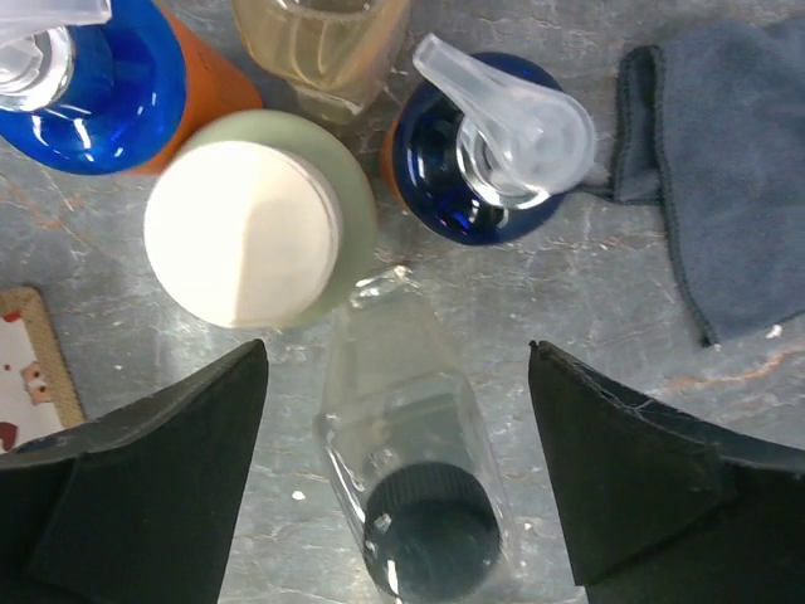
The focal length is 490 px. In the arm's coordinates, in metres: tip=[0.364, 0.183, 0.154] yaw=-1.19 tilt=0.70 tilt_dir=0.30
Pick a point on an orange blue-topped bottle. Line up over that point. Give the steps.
Orange blue-topped bottle: at (457, 162)
Where the gripper would land: (381, 285)
Offset right in the picture ≈ 0.014 m
Offset up in the picture ≈ 0.056 m
Picture right, in the arm's axes = (cos(yaw), sin(yaw)) = (cos(-1.19), sin(-1.19)) = (0.372, -0.928)
Picture up, in the arm's axes = (-sin(yaw), cos(yaw)) = (0.928, 0.372)
Move = offset right × picture right + offset up × picture up = 0.014 × (0.372, -0.928) + 0.056 × (0.928, 0.372) = (0.057, 0.008) m
Target = tip + move = (0.364, 0.183) + (0.057, 0.008) = (0.421, 0.191) m
Length of the move = √(0.057² + 0.008²) = 0.058 m
Lined up before moving (within 0.02 m)? 0.058 ≥ 0.02, so no
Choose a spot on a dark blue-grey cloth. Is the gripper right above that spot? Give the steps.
Dark blue-grey cloth: at (711, 100)
Where the gripper would land: (381, 285)
Offset right in the picture ≈ 0.179 m
Offset up in the picture ≈ 0.102 m
Picture right, in the arm's axes = (cos(yaw), sin(yaw)) = (cos(-1.19), sin(-1.19)) = (0.372, -0.928)
Picture up, in the arm's axes = (-sin(yaw), cos(yaw)) = (0.928, 0.372)
Move = offset right × picture right + offset up × picture up = 0.179 × (0.372, -0.928) + 0.102 × (0.928, 0.372) = (0.161, -0.128) m
Target = tip + move = (0.364, 0.183) + (0.161, -0.128) = (0.525, 0.055) m
Length of the move = √(0.161² + (-0.128)²) = 0.206 m
Lined up (within 0.02 m)? 0.206 ≥ 0.02, so no
